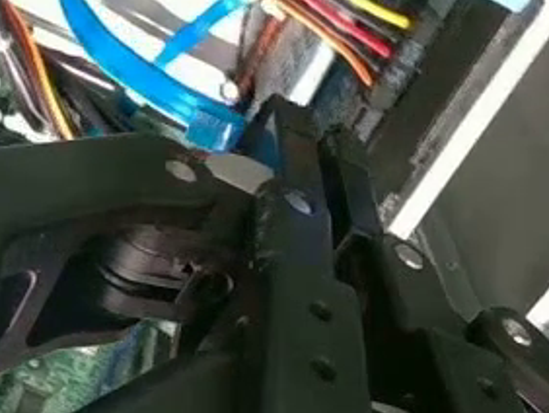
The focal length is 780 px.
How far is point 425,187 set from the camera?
19.4 cm

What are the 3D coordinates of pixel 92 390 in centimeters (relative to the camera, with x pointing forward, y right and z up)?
(41.2, -9.8, -9.9)

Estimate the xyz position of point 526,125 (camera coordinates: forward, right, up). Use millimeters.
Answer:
(285, 92, 30)

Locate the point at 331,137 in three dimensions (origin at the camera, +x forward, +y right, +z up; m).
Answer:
(0.152, 0.011, 0.014)

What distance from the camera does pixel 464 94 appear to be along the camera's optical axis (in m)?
0.183

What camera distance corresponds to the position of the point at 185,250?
0.112 metres

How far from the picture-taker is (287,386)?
7.7cm

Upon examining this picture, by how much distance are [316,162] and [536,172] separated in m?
0.152

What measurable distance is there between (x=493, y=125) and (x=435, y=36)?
14.6 centimetres

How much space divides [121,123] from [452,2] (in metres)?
0.146

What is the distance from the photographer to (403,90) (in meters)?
0.181

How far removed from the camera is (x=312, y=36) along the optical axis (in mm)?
197

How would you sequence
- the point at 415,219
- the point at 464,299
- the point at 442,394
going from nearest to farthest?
the point at 442,394
the point at 415,219
the point at 464,299

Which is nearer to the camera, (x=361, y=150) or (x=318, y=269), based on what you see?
(x=318, y=269)

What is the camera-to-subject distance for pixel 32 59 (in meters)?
0.263

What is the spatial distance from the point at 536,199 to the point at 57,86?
0.170 metres

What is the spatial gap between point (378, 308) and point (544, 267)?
139 millimetres

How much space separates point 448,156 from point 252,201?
0.086m

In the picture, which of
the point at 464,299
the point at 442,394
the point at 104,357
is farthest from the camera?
the point at 104,357

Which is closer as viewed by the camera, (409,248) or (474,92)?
(409,248)

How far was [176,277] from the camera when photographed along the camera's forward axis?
113 millimetres

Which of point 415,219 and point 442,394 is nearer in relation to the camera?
point 442,394

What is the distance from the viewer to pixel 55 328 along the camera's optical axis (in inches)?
4.15
